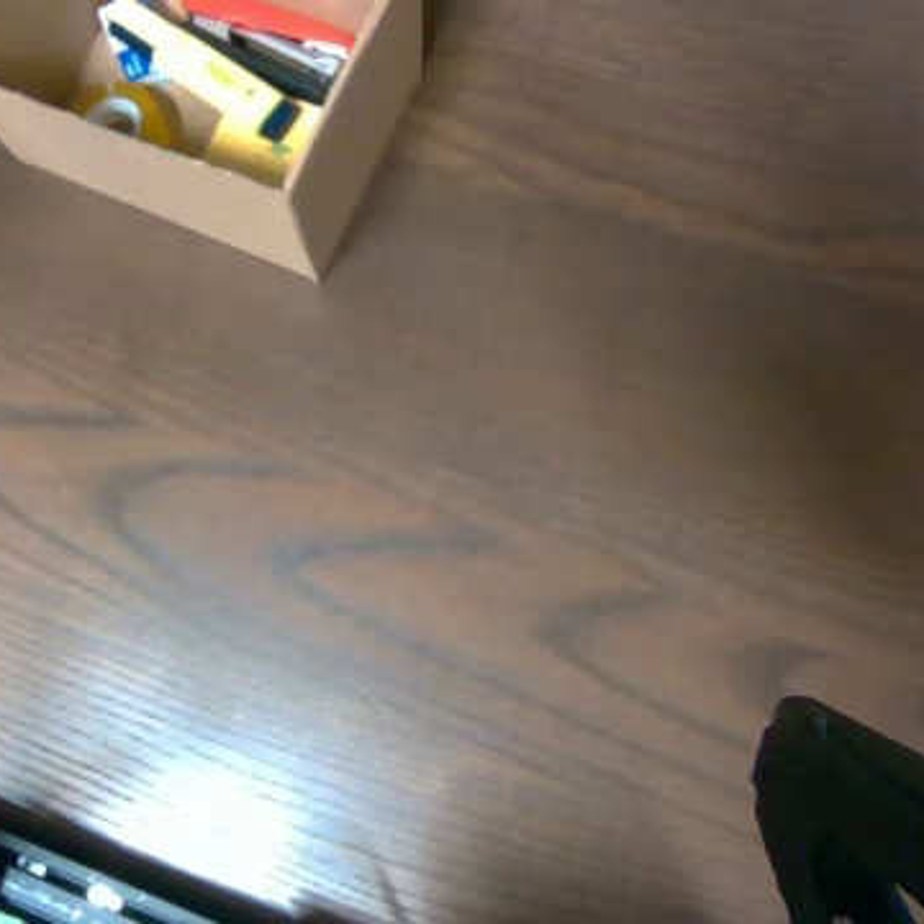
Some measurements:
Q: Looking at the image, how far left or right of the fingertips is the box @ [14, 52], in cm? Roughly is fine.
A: Roughly 17 centimeters to the left.
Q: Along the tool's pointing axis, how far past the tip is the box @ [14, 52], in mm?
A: 390 millimeters more.
